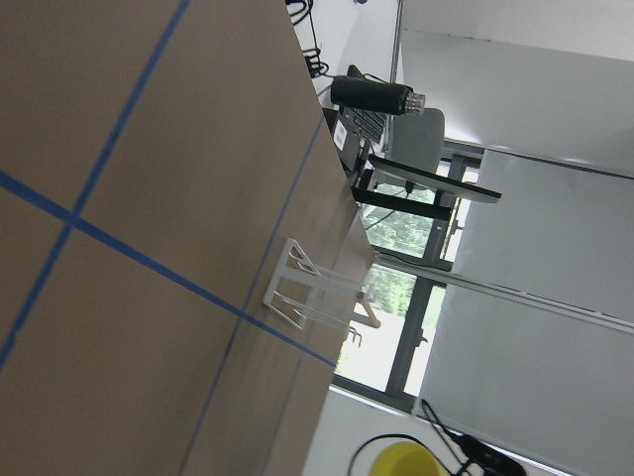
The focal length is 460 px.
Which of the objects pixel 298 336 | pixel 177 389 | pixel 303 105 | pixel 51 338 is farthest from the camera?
pixel 298 336

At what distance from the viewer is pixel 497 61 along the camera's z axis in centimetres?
229.5

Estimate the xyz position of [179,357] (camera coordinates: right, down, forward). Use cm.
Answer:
(-16.7, 14.2, 56.0)

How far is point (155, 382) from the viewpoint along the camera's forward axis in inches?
20.69

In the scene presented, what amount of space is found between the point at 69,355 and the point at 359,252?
83.4 centimetres

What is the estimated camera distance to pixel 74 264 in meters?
0.395

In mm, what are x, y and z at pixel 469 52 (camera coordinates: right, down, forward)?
(755, -939, 2293)

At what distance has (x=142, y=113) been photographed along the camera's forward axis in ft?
1.408

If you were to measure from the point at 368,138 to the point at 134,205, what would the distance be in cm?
85.3

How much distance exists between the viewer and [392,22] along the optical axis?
1375 mm

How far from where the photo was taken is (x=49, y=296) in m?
0.379

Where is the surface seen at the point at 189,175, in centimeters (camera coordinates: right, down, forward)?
(-14.1, -7.3, 51.0)

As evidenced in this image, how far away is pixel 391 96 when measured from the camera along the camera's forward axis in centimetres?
104.7

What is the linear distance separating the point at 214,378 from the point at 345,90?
71.2cm

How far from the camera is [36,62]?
1.080ft

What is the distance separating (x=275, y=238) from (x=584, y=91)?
2221 millimetres

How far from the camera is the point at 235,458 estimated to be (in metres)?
0.747

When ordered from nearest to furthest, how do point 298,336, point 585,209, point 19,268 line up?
1. point 19,268
2. point 298,336
3. point 585,209

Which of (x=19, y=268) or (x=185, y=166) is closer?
(x=19, y=268)

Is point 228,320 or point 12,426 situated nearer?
point 12,426

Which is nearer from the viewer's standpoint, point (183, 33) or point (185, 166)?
point (183, 33)

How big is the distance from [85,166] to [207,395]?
1.234 ft

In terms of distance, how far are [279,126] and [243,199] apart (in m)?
0.129
